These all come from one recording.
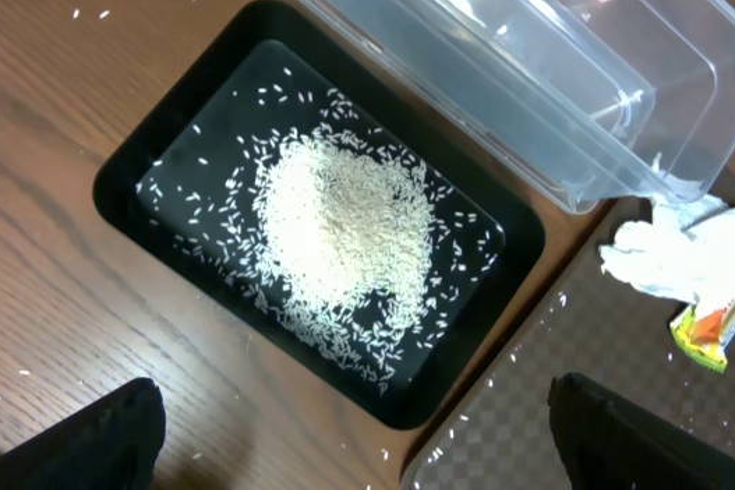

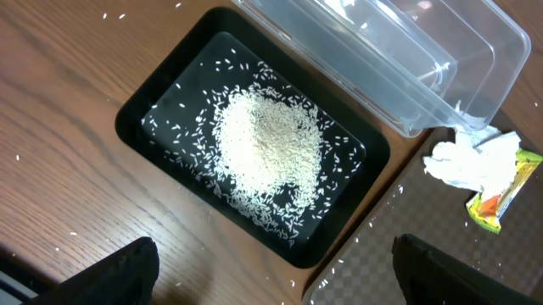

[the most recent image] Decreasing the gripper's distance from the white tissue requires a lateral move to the right.
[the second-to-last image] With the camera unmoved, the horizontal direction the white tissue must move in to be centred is left.
